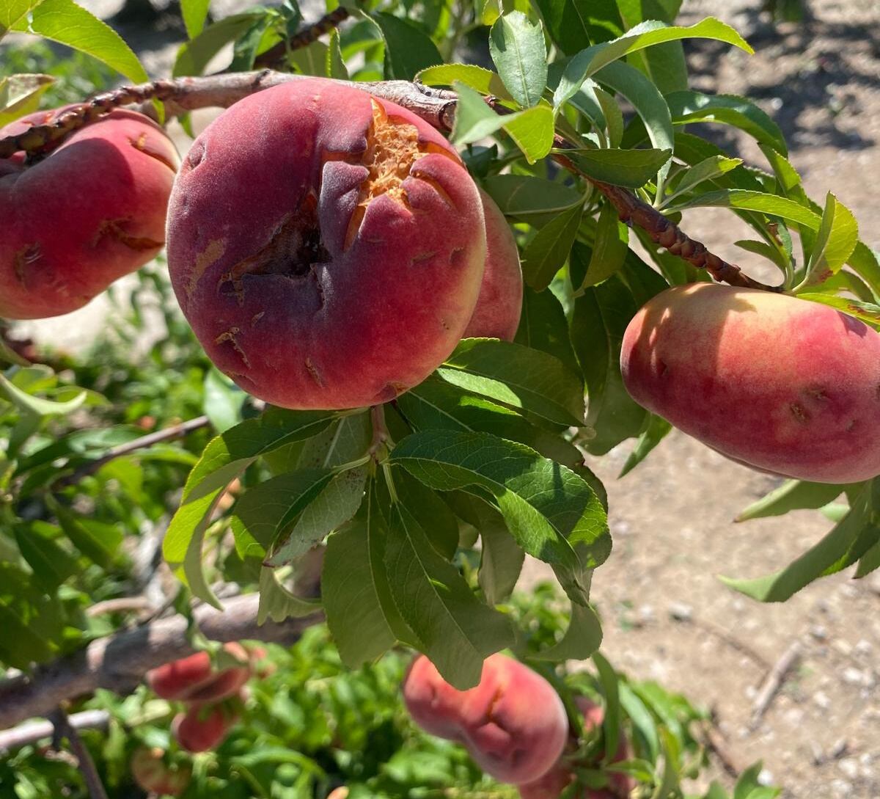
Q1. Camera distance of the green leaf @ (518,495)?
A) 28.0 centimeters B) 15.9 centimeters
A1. A) 28.0 centimeters

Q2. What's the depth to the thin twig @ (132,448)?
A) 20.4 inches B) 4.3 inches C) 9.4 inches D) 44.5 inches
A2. A) 20.4 inches

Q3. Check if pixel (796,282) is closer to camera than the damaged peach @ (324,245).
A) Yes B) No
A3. B) No

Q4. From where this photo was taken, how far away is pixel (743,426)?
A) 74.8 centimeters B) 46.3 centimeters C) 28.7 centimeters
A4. C) 28.7 centimeters

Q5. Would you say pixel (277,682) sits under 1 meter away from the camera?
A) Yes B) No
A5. A) Yes

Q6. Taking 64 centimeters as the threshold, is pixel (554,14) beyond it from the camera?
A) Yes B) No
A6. B) No

